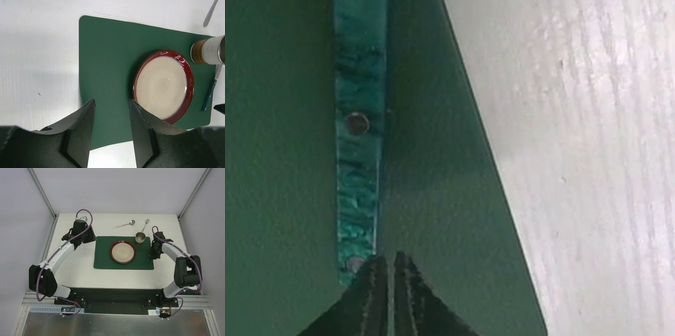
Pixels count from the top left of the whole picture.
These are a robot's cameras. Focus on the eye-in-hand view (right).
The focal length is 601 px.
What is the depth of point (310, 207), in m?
0.174
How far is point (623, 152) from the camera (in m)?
0.156
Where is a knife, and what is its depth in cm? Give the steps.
Location: (362, 65)
Edge pixels: (336, 70), (385, 70)
Apparent span = 385 − 336 = 49 px
Real span ≈ 1.2 cm
Depth = focal length × real span ÷ apparent span = 601 × 1.2 ÷ 49 = 14.7 cm
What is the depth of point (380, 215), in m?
0.171
